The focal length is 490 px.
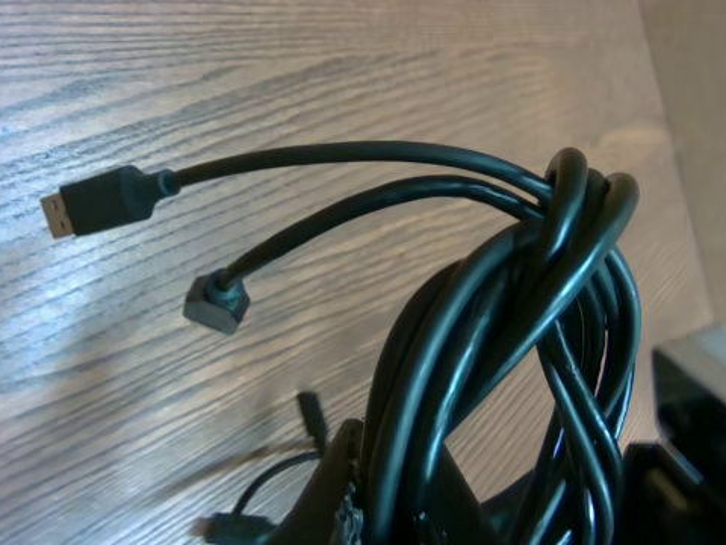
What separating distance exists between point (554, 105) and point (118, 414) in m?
0.491

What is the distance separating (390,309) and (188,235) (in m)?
0.146

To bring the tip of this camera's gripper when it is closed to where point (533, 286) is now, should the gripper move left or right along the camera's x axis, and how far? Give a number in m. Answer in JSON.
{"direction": "right", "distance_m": 0.025}

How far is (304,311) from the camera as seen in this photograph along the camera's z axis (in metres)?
0.305

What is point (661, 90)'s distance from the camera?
2.341 ft

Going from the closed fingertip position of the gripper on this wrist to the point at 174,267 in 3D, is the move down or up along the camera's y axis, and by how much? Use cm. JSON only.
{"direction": "up", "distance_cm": 3.7}

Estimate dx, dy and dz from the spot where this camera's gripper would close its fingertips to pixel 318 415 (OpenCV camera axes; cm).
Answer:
(-3.3, 5.4, 20.8)

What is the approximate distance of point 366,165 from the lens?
1.137ft

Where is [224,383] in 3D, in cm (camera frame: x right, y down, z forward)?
(-7.4, 6.0, 27.1)

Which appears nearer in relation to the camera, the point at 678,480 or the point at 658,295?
the point at 678,480

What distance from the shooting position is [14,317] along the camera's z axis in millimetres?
219

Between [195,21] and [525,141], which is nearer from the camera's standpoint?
[195,21]

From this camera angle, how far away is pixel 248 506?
10.68 inches

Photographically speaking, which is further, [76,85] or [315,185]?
[315,185]

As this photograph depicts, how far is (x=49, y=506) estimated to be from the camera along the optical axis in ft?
0.720

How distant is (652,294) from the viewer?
2.047 ft

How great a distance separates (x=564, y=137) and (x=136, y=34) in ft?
1.404

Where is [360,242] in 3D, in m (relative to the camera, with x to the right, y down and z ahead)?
(-0.001, -0.020, 0.336)

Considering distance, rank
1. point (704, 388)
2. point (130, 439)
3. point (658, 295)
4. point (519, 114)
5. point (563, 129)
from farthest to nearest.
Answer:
point (658, 295) → point (563, 129) → point (519, 114) → point (130, 439) → point (704, 388)

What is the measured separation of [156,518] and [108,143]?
0.604ft

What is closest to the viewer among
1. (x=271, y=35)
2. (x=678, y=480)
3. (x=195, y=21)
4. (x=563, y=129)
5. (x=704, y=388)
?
(x=704, y=388)

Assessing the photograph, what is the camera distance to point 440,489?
6.7 centimetres

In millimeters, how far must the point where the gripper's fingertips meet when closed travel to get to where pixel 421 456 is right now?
19

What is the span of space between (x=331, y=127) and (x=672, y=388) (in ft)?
0.842

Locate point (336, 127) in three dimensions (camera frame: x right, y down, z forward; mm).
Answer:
(-17, -97, 334)

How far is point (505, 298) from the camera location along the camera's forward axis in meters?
0.087

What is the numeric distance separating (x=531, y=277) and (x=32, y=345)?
8.72 inches
